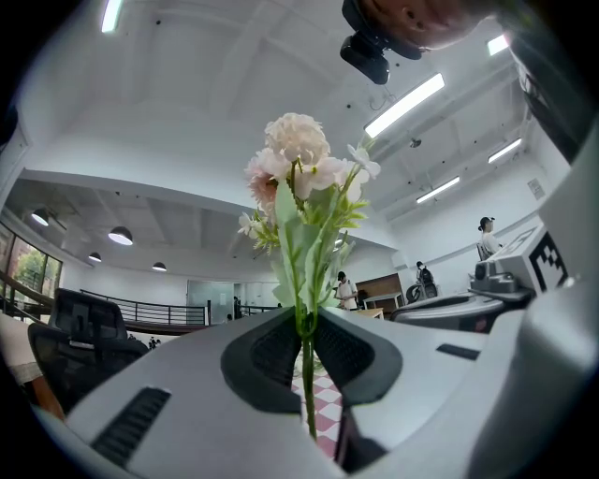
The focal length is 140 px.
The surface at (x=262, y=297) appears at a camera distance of 7.4 metres.
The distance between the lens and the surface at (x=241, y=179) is 1.8 metres.
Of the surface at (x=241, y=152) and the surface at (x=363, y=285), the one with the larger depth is the surface at (x=363, y=285).
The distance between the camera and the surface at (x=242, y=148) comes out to 2.1 metres.
